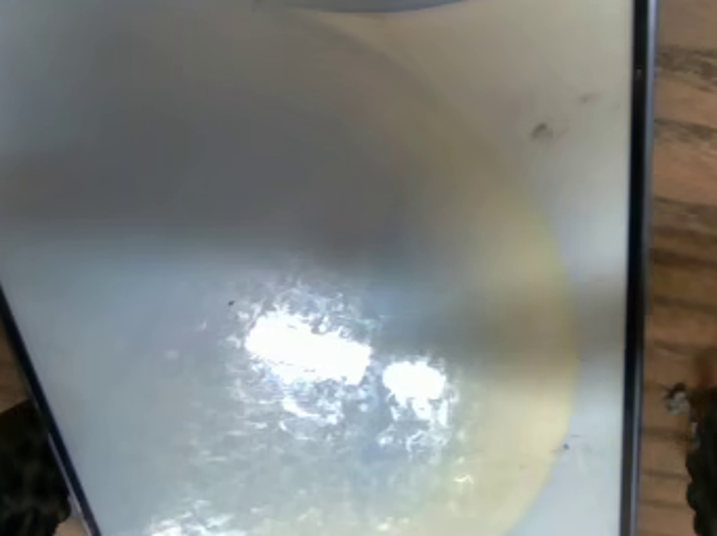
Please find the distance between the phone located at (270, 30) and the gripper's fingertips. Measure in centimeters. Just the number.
5.7

